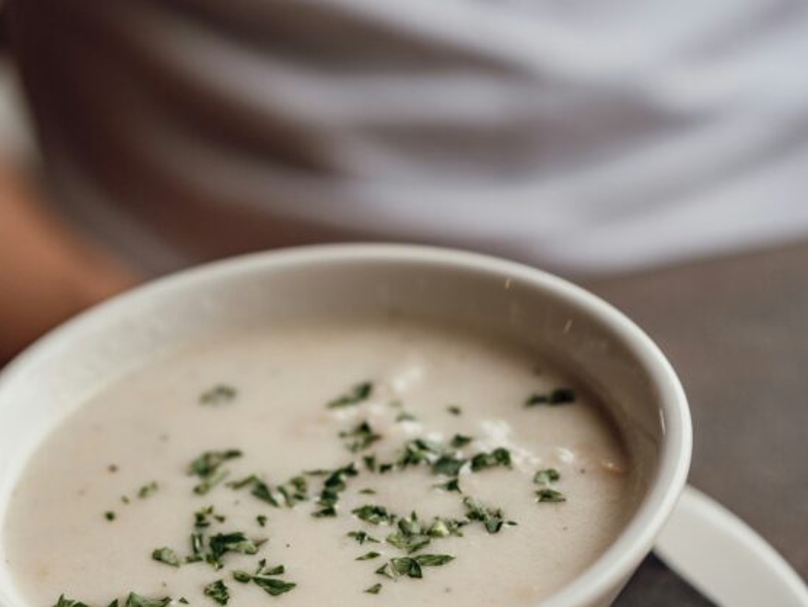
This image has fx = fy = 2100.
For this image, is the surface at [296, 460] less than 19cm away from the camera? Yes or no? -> no
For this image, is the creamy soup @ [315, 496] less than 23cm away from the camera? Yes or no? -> no
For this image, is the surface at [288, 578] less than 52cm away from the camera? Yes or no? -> yes
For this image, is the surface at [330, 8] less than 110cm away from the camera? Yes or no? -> yes
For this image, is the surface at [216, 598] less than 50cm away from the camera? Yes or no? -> yes
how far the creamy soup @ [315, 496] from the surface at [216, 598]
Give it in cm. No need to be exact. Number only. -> 3
